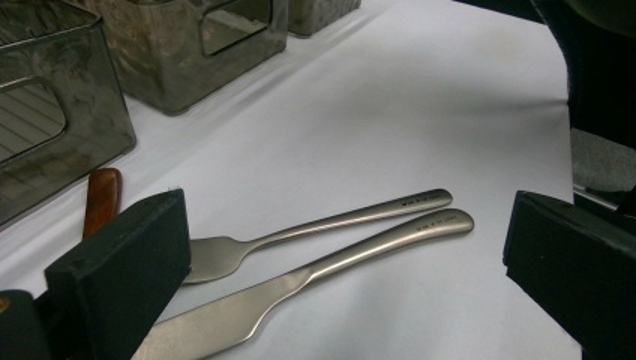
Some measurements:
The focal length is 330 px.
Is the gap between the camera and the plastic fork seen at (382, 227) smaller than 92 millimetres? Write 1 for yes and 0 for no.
no plastic fork in this image

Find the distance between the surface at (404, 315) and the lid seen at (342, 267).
no lid visible

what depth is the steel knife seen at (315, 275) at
~157 millimetres

